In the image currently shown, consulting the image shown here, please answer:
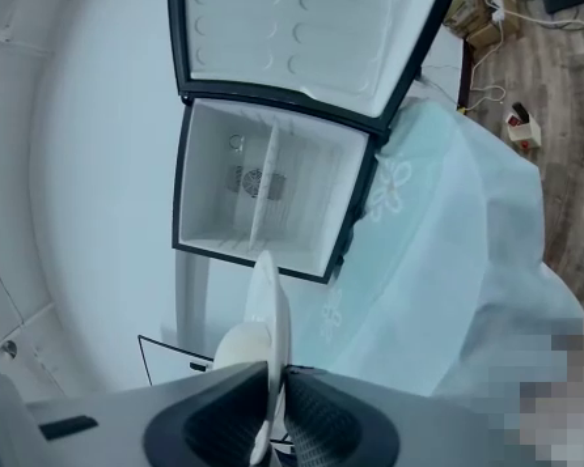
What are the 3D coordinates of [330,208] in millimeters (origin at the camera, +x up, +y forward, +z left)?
(72, 573, -111)

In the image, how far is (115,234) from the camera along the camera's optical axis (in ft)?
3.105

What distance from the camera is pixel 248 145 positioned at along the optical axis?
614mm

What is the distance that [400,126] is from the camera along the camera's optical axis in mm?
366

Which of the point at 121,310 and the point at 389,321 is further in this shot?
the point at 121,310

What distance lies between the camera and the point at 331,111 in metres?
0.369

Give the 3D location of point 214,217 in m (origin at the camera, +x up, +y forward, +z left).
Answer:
(0.060, 0.665, 0.270)

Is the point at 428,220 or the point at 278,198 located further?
the point at 278,198

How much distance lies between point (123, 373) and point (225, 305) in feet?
5.280

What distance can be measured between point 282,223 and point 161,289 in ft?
3.045

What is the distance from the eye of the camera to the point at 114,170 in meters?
0.849

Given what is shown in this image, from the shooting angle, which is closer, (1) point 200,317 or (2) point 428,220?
(2) point 428,220

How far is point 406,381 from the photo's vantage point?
0.602 feet

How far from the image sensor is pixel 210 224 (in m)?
0.637

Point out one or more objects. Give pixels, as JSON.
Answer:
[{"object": "fridge", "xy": [263, 190]}]

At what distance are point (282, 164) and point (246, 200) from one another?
0.549 ft

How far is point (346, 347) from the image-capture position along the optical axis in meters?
0.363

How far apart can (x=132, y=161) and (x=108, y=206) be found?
0.332m
